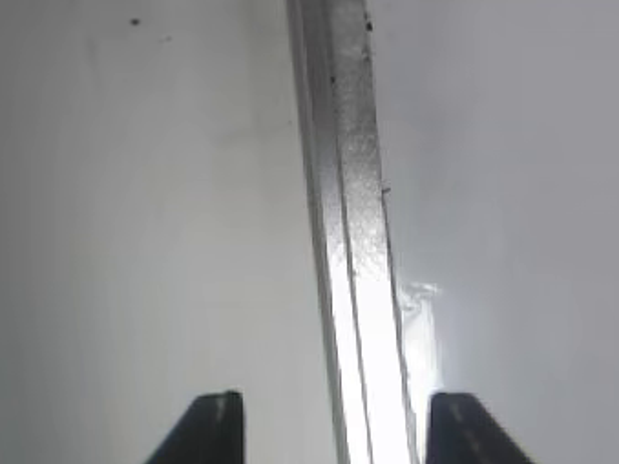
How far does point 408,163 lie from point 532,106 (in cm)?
3.6

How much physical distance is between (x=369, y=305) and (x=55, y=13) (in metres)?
0.113

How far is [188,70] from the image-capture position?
237 mm

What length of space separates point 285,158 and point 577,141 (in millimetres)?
78

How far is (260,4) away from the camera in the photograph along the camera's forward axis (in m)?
0.235

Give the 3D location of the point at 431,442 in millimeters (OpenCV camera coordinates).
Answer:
(15, 25, 109)

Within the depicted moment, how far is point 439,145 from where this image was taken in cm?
23.9

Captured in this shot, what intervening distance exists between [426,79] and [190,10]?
6.4 cm

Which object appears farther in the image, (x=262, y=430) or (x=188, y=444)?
(x=262, y=430)

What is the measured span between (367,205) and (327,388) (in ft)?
0.173

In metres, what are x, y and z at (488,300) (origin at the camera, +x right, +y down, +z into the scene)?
(0.049, 0.019, 0.246)

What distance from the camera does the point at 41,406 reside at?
24.6 cm

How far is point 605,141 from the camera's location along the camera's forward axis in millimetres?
242

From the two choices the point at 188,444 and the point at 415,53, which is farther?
the point at 415,53

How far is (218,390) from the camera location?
249mm

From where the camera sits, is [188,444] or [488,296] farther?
[488,296]

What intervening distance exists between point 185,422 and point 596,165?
169mm

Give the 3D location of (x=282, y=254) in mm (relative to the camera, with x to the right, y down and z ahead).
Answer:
(-7, 6, 245)

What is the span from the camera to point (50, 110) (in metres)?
0.236

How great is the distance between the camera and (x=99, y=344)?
24.5 cm

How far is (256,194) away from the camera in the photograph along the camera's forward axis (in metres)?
0.242
